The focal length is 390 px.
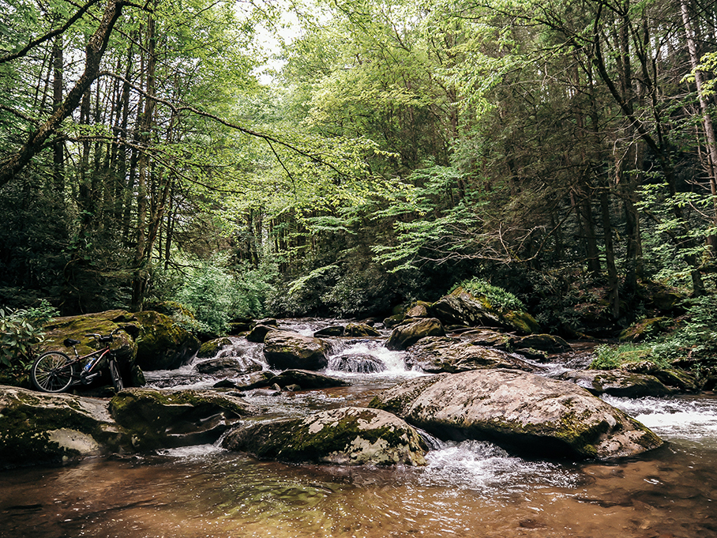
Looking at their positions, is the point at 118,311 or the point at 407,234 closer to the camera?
the point at 118,311

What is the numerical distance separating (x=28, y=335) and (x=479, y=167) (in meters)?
16.3

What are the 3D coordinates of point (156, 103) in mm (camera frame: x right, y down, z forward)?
(-6183, -5048, 11667)

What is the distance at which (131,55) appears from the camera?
11440mm

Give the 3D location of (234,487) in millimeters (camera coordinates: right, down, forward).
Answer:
(-1352, 2363, 4154)

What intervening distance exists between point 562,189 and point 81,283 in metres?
14.7

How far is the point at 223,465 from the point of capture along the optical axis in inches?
190

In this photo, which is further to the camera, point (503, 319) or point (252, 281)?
point (252, 281)

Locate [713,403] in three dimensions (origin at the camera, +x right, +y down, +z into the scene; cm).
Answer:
(625, 237, 697)

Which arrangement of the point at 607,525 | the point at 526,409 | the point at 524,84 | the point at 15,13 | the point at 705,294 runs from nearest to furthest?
the point at 607,525
the point at 526,409
the point at 15,13
the point at 705,294
the point at 524,84

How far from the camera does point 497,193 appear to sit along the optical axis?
15766mm

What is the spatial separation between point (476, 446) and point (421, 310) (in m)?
10.5

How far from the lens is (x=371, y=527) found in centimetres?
331

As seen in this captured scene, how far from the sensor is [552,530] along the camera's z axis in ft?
10.7

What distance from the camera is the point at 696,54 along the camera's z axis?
36.4 ft

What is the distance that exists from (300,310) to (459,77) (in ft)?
48.2

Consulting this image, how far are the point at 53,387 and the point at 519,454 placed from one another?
299 inches

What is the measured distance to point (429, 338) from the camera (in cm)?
1252

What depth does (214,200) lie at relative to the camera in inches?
239

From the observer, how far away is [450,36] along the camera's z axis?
1928cm

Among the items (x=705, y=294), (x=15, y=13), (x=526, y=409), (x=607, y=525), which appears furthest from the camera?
(x=705, y=294)

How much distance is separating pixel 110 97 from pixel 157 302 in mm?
8797

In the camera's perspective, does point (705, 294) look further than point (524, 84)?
No
